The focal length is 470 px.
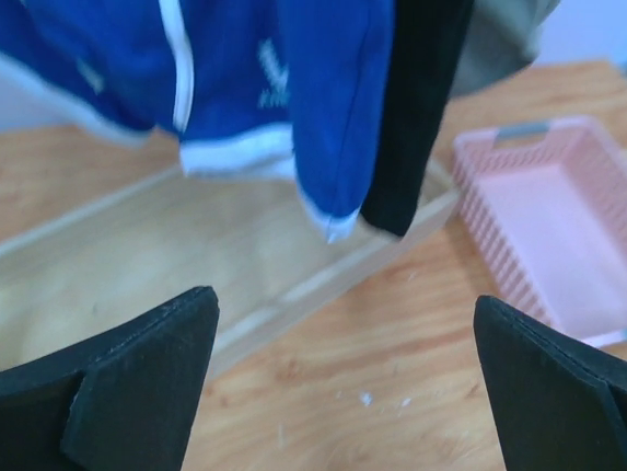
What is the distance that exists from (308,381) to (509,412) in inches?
15.66

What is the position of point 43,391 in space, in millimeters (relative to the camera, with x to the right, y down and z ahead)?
(-41, 24, 73)

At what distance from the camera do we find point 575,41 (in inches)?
31.04

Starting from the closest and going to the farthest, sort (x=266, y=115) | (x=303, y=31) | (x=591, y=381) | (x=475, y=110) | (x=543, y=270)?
(x=591, y=381)
(x=303, y=31)
(x=266, y=115)
(x=543, y=270)
(x=475, y=110)

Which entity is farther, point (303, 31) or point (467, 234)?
point (467, 234)

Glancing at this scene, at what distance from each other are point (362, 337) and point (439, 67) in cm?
36.5

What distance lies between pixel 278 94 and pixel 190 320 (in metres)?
0.170

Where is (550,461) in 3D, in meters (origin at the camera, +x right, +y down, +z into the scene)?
(0.047, 0.045, 0.090)

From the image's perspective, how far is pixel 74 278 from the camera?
0.545 m

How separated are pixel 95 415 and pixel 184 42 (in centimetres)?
20.6

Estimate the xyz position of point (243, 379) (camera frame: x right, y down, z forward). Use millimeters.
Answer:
(-72, 149, 492)

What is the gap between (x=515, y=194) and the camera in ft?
2.113

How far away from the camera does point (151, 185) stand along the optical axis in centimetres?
57.0

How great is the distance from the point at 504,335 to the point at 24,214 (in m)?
0.634

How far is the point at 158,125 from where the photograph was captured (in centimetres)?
31.6

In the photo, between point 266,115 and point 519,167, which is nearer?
point 266,115

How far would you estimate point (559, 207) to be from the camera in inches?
24.92

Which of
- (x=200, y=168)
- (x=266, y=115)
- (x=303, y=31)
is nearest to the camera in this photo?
(x=303, y=31)

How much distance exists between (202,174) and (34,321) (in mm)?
318

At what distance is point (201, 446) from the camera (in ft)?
1.494

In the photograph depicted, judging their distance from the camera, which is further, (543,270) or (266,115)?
(543,270)

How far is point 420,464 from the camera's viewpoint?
449 millimetres

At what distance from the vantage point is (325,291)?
20.46 inches
